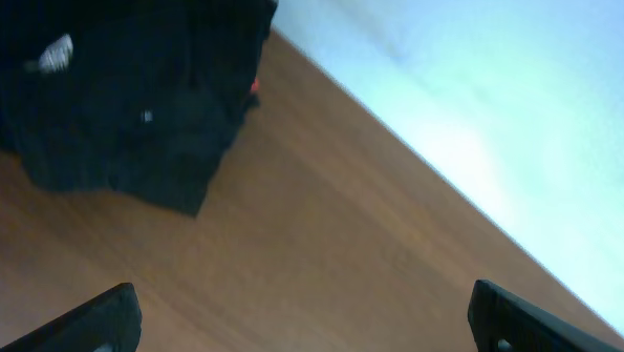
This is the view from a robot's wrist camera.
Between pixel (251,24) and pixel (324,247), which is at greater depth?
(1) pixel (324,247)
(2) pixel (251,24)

(1)

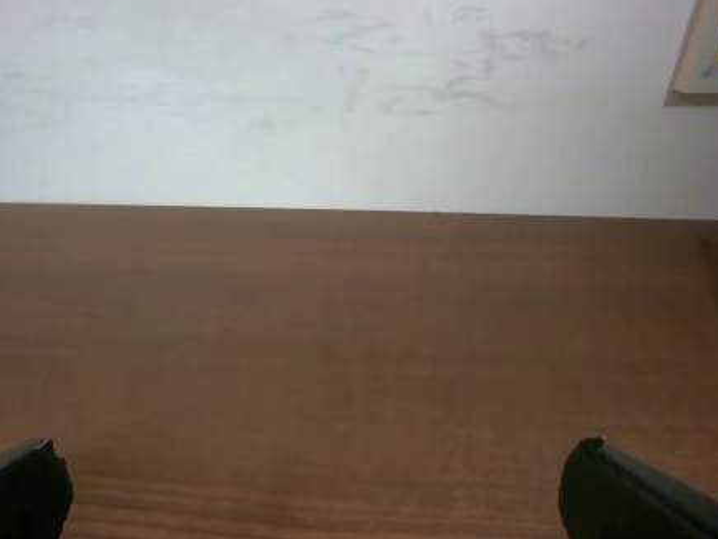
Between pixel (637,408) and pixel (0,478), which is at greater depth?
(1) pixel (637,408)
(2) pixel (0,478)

(1)

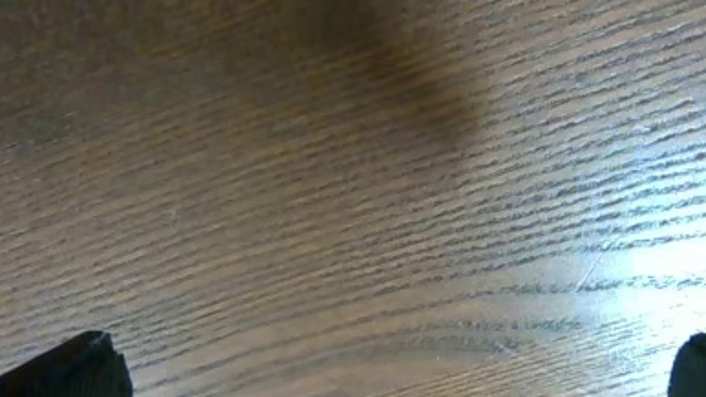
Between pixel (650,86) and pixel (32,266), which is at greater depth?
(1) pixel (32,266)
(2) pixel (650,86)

(1)

